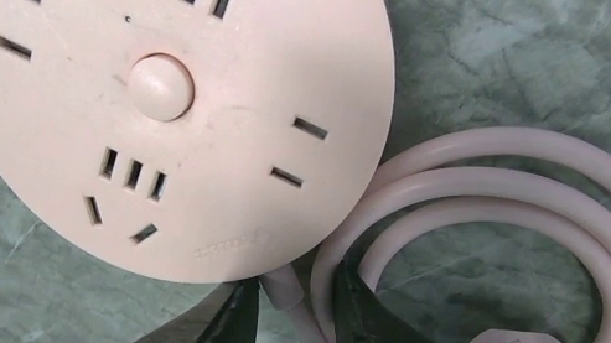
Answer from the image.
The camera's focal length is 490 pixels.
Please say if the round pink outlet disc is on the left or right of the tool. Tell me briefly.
Left for the round pink outlet disc.

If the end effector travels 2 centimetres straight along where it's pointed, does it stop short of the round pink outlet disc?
No

